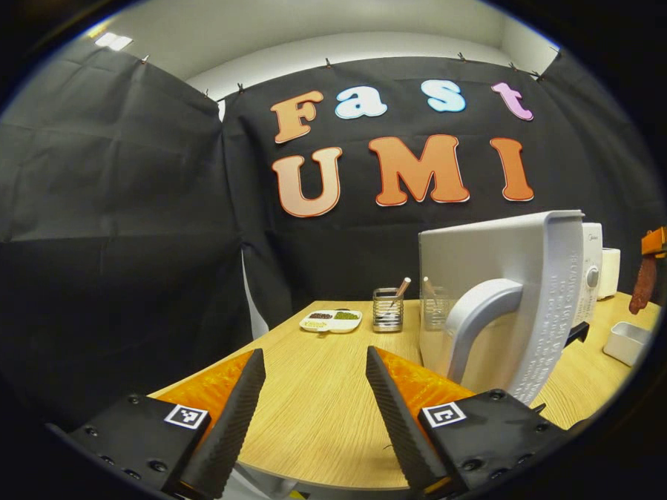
Q: Out of the surface at column 154, row 189 and the surface at column 438, row 409, which is closer in?
A: surface at column 438, row 409
Q: Where along the depth axis is the divided dish at column 332, row 320, counting from the camera in mm?
A: 639
Q: Does the surface at column 400, row 249 appear closer to the camera than the surface at column 184, row 398 in this picture?
A: Nope
Q: Roughly how far is the surface at column 184, row 398 from the divided dish at column 332, row 320 in the actual scene in mm?
A: 590
Q: Tell me how far into the scene the surface at column 352, row 136 sits, measured from the camera. [mm]
A: 905
Q: depth of the surface at column 354, row 172
[mm]
A: 914
Q: How far is the surface at column 166, row 132 from me, looking through this camera in mm?
A: 671
Q: Based on this photo, what's the distance between the surface at column 400, row 249 and the surface at column 154, row 189 in mm?
A: 935
